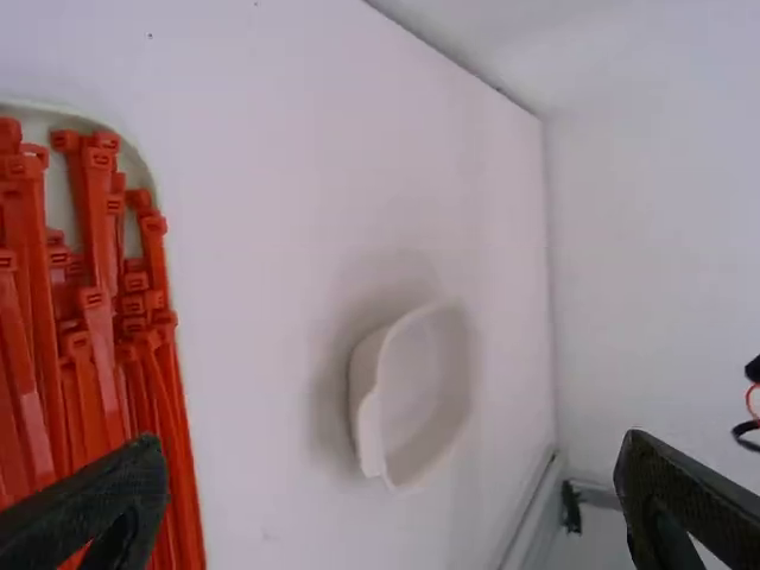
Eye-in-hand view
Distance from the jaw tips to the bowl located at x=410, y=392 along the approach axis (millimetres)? 288 millimeters or so.
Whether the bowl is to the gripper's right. Yes
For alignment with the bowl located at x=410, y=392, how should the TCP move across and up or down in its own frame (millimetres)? The gripper should go 19 millimeters right and 214 millimeters down.
